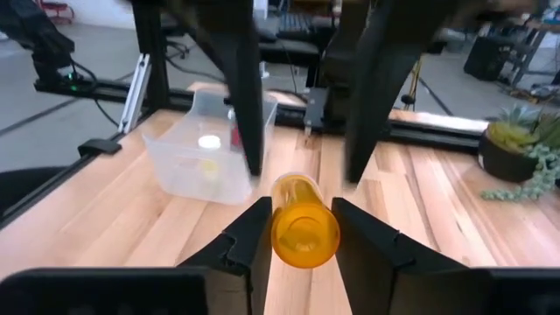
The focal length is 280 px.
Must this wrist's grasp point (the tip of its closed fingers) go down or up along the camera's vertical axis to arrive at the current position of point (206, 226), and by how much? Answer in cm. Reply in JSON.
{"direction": "down", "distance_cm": 6.0}

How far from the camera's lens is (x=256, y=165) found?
4.40 inches

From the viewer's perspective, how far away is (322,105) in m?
0.585

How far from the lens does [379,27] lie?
0.103 meters

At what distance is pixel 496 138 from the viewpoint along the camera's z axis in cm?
44.6

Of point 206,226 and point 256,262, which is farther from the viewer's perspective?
point 206,226

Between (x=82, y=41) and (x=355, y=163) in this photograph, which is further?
(x=82, y=41)

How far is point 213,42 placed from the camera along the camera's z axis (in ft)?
0.329

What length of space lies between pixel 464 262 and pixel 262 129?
0.325 m

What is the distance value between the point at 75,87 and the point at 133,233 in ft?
1.525

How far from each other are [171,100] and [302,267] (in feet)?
1.854

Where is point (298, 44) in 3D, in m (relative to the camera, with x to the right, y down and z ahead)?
(0.065, -0.373, 0.912)

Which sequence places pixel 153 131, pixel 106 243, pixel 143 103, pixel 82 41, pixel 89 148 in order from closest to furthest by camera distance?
pixel 106 243 → pixel 89 148 → pixel 153 131 → pixel 143 103 → pixel 82 41

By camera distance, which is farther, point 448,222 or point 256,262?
point 448,222

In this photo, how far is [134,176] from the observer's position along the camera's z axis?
1.291 ft

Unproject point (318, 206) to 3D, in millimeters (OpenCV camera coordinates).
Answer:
(13, 15, 91)

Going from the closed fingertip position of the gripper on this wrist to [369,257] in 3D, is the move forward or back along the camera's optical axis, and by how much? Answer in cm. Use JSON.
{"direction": "back", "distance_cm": 3.8}

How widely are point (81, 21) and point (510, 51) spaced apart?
6473 millimetres

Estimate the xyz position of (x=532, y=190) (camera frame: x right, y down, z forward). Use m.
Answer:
(0.372, 0.046, 0.408)

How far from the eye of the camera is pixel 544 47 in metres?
3.566

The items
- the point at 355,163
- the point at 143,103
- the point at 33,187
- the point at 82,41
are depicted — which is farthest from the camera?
the point at 82,41

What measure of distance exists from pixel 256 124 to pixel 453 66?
530.9 centimetres

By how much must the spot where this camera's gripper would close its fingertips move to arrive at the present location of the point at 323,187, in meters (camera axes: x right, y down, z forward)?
(0.054, 0.023, 0.299)

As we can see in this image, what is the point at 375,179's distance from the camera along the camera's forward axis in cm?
43.5

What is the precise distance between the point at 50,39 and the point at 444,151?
2.611 ft

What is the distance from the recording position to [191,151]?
326mm

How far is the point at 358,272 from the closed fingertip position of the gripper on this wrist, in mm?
35
